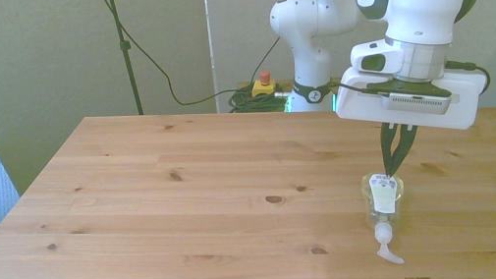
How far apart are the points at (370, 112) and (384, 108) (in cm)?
2.0
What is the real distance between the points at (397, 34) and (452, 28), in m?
0.069
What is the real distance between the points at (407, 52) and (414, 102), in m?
0.084
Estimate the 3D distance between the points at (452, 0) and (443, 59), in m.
0.075
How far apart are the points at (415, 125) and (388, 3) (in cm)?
18.1
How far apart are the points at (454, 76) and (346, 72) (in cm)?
14.7
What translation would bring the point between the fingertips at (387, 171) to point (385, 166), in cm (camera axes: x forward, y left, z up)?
-1.5, 0.8, 0.9
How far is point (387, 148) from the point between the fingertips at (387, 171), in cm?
4.8
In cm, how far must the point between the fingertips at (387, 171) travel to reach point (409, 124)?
9.2
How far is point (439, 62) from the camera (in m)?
0.512
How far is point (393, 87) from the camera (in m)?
0.558
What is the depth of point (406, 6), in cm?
49.3
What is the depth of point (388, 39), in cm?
52.9
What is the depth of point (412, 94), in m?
0.558
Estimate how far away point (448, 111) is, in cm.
55.7
